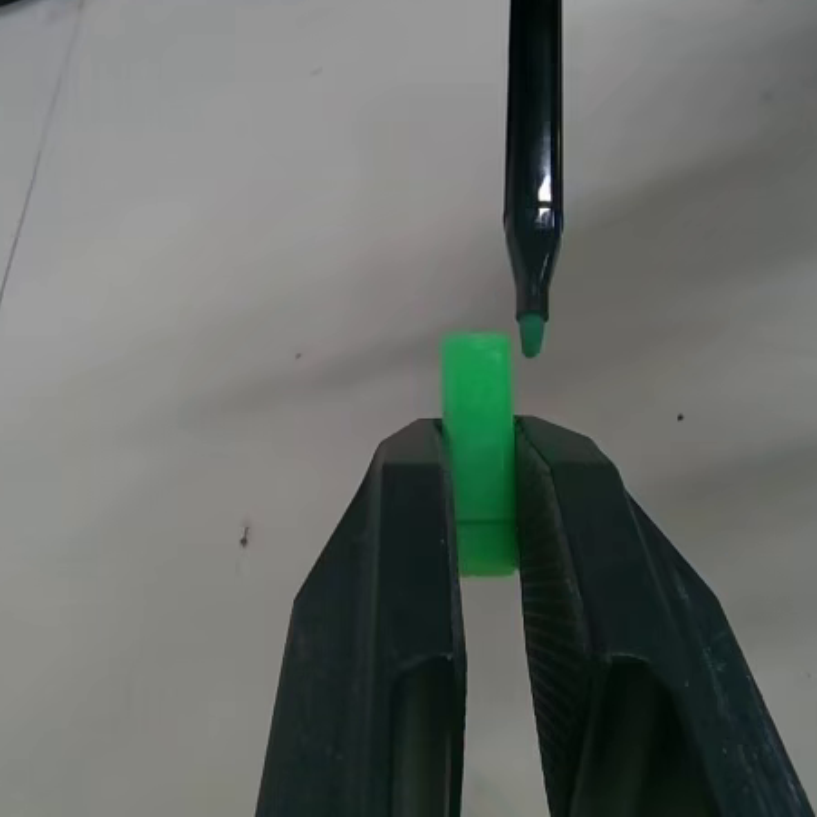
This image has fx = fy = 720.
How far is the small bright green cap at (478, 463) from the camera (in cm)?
9.9
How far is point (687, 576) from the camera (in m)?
0.067
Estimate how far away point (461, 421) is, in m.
0.095
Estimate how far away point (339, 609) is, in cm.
6.4
